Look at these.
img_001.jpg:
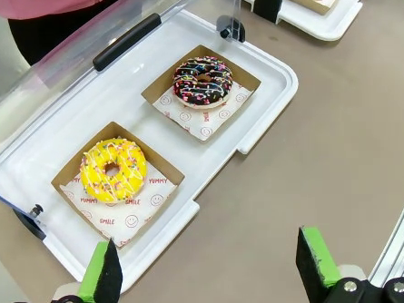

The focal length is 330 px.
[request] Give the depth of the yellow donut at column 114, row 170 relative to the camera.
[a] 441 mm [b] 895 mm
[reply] [a] 441 mm
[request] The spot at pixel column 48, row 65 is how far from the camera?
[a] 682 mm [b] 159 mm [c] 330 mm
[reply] [c] 330 mm
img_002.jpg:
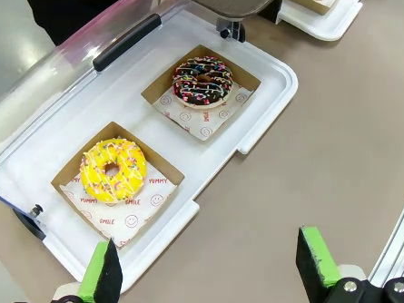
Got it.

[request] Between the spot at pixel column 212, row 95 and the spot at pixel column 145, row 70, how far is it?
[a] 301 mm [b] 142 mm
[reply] [b] 142 mm
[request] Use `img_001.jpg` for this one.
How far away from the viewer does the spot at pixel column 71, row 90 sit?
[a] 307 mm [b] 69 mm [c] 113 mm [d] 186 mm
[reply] [a] 307 mm
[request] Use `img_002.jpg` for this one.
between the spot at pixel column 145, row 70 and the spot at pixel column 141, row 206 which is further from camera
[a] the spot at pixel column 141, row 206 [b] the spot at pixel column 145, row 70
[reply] [b] the spot at pixel column 145, row 70
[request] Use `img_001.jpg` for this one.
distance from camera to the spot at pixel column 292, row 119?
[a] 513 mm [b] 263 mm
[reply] [a] 513 mm
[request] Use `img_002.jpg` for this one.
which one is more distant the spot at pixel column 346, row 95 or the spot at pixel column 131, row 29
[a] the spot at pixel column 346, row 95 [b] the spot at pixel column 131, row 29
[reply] [a] the spot at pixel column 346, row 95
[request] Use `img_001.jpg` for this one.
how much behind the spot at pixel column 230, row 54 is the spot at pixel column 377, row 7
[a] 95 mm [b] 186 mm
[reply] [a] 95 mm
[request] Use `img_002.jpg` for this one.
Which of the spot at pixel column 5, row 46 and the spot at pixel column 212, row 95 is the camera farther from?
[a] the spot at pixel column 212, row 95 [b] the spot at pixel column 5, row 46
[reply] [b] the spot at pixel column 5, row 46
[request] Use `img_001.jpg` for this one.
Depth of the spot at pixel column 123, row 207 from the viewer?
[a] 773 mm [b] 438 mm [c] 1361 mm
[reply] [b] 438 mm
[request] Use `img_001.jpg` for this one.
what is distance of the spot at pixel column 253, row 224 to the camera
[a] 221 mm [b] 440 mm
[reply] [b] 440 mm
